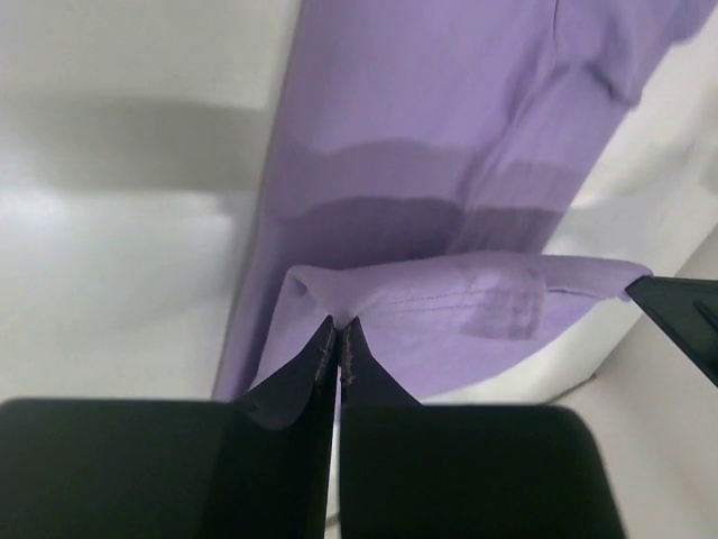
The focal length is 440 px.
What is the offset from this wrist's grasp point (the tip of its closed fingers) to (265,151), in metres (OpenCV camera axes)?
(-0.026, -0.059, 0.002)

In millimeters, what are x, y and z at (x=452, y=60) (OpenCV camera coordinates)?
(37, -83, 171)

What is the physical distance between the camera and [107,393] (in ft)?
0.587

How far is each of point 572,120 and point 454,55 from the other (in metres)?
0.110

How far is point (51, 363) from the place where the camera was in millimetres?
156

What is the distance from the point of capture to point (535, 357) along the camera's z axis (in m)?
0.497

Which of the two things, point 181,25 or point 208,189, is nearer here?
point 181,25

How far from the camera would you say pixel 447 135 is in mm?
195

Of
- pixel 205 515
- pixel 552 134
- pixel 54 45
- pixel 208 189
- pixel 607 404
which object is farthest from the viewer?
pixel 607 404

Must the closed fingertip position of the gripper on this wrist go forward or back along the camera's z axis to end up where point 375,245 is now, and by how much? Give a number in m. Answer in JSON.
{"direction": "forward", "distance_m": 0.062}

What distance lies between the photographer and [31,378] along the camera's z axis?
156 mm

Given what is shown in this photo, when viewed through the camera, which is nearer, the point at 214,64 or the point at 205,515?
the point at 205,515

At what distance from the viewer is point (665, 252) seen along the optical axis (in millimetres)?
538

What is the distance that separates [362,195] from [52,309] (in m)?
0.121

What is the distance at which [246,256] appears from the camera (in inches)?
6.89

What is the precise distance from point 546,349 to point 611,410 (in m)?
0.397

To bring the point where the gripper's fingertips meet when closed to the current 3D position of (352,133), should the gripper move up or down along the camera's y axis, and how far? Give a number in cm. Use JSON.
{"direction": "up", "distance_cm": 7.0}

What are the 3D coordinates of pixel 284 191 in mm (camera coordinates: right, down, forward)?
(-28, -31, 165)

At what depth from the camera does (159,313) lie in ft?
0.555

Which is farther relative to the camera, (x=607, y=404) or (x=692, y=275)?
(x=607, y=404)

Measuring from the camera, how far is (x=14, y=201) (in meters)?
0.119

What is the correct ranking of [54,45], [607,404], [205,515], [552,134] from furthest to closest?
[607,404]
[552,134]
[54,45]
[205,515]

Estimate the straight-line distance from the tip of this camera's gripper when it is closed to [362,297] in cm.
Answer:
1.2

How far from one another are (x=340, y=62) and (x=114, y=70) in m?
0.068

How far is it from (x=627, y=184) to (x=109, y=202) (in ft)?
1.182

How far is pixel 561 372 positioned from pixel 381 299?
544mm

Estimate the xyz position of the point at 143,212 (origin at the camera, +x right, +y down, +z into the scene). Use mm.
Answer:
(-69, -20, 141)
